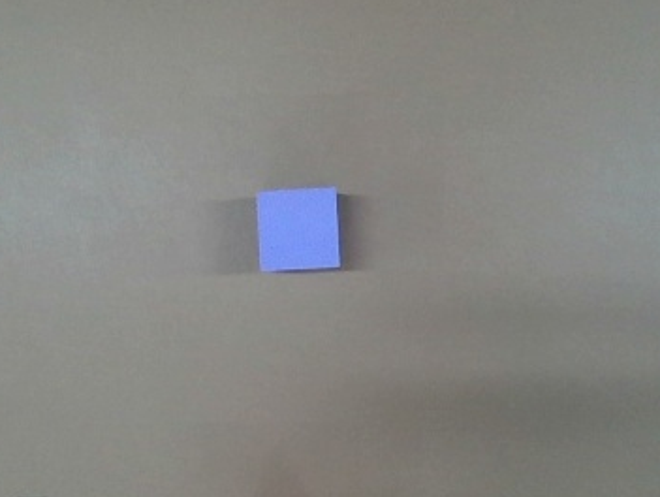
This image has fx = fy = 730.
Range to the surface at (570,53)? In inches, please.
about 24.3in
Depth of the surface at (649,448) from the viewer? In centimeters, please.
about 62.4cm
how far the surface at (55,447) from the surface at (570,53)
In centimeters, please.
about 54.6cm
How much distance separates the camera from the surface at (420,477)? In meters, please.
about 0.618m
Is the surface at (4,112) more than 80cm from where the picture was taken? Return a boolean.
false
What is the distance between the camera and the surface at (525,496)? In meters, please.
about 0.621m
